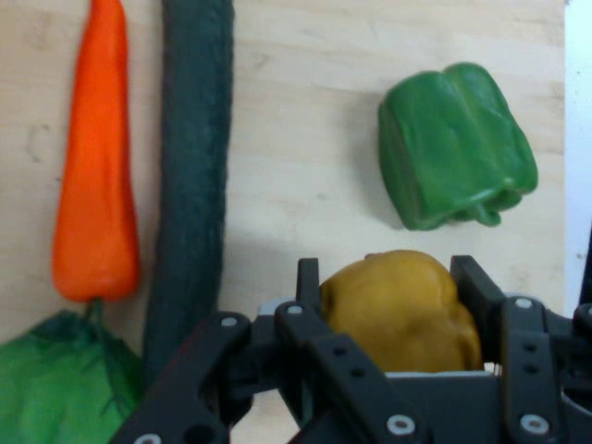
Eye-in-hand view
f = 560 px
Hey, which is nearer the camera, the orange carrot seen at (92, 158) or the yellow-brown potato seen at (397, 307)?
yellow-brown potato
Verify: width of the green bell pepper seen at (454, 143) > 4.1 cm?
yep
